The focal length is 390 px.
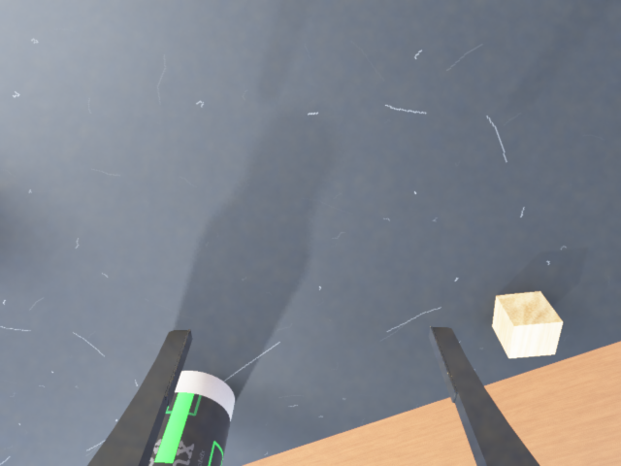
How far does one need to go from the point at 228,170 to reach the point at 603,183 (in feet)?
0.534

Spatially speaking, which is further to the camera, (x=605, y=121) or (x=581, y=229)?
(x=581, y=229)

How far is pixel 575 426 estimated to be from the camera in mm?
1431

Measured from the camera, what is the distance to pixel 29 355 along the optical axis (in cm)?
23.6

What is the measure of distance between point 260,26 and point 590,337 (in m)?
0.232

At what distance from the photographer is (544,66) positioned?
148mm

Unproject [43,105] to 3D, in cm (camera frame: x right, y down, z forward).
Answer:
(-10.7, -5.1, 15.8)

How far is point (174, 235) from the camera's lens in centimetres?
18.9

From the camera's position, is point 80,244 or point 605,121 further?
point 80,244

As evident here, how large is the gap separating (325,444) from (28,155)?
1599 mm

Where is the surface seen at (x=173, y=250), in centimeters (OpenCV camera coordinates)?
(-6.8, 0.9, 19.4)

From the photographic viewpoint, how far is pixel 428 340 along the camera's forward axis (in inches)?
8.78

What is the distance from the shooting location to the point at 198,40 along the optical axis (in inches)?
5.71

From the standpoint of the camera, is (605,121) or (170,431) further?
(170,431)

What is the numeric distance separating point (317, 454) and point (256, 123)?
1670 mm

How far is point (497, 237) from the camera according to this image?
0.187 metres

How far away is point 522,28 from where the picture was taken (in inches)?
5.56
